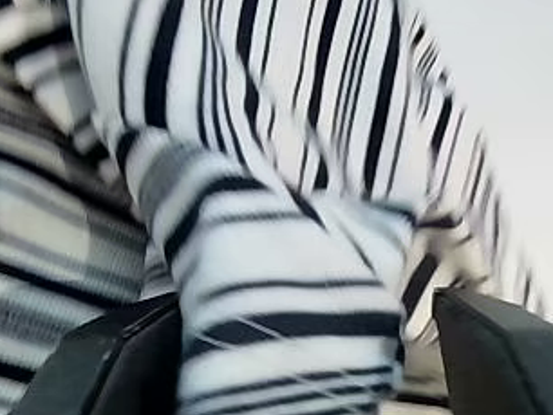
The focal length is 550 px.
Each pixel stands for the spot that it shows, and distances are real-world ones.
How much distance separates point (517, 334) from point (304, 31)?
0.10m

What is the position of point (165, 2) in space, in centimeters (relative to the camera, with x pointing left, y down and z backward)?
(2.0, -3.8, -11.0)

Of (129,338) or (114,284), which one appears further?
(114,284)

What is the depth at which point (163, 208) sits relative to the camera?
3.63 inches

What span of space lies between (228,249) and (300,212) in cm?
1.9

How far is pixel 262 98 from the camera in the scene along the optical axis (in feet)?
0.39

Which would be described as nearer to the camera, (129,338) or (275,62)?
(129,338)

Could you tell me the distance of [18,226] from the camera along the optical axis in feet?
0.35

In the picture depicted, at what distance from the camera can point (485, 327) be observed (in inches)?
2.80

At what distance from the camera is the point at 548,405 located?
0.06 meters

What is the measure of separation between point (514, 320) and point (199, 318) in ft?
0.14

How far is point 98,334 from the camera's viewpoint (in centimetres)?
7.1

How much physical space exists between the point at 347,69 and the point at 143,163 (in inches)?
3.13

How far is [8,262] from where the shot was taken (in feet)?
0.34

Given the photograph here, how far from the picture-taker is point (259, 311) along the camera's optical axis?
78 millimetres

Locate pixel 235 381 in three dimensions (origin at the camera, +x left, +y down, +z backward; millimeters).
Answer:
(6, 24, -74)

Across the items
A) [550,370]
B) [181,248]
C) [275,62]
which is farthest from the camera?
[275,62]

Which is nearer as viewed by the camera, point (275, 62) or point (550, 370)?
point (550, 370)

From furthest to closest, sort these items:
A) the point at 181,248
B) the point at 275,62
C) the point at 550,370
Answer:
the point at 275,62
the point at 181,248
the point at 550,370

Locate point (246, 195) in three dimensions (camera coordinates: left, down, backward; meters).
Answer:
(0.005, -0.002, -0.092)

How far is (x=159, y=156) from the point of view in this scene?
0.314 ft

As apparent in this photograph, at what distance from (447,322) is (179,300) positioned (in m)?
0.04

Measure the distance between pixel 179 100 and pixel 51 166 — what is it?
33mm
